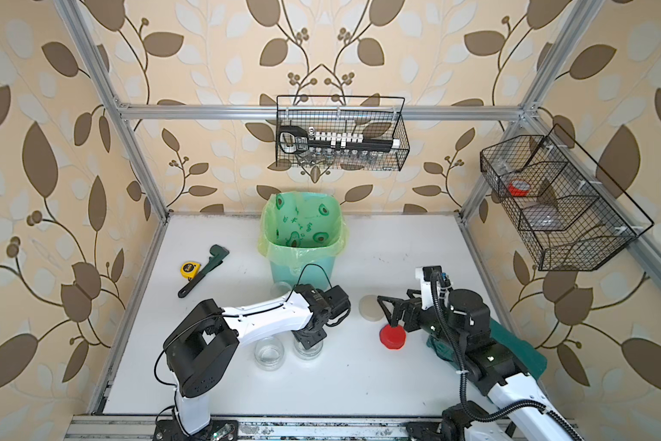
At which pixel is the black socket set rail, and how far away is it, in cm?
(297, 139), 84.1 cm
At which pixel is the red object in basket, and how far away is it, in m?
(515, 192), 0.822 m
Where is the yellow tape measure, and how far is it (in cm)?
(188, 269), 103.7 cm
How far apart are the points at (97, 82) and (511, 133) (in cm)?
120.2
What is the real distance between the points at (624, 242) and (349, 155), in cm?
61.6
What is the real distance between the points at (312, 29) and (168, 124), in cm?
50.1
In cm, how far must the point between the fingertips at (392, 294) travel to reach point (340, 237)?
19.1
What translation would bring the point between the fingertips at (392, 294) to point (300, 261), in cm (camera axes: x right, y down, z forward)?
-22.3, -7.9, 3.4
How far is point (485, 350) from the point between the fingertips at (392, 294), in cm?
24.2
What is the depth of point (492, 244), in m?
1.13
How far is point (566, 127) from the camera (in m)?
0.78
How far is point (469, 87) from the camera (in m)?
0.88
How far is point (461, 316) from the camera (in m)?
0.57
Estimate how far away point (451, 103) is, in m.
0.93
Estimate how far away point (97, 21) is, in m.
0.78
